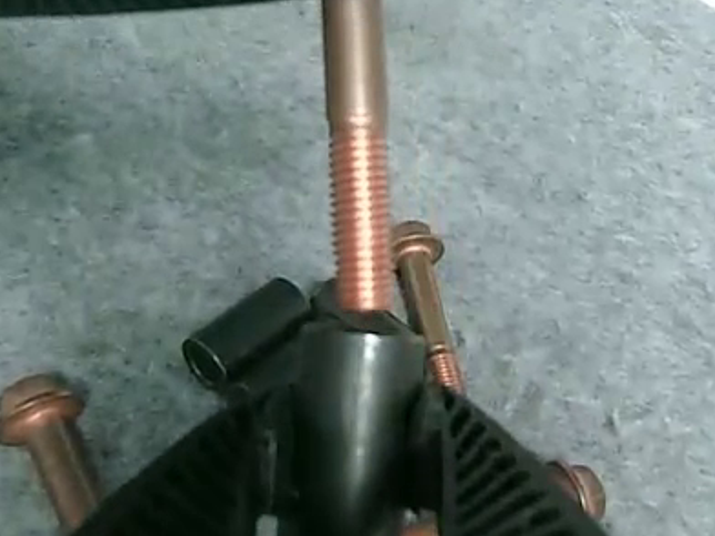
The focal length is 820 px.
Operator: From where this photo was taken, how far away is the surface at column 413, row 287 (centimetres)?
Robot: approximately 25.0 cm
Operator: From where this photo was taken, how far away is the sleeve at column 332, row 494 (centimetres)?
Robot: approximately 11.8 cm
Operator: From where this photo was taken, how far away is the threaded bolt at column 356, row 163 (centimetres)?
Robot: approximately 12.1 cm
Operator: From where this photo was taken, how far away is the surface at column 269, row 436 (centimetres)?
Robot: approximately 11.7 cm
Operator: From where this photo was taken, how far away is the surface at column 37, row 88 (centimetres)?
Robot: approximately 28.7 cm
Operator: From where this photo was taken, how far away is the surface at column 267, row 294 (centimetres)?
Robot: approximately 23.2 cm
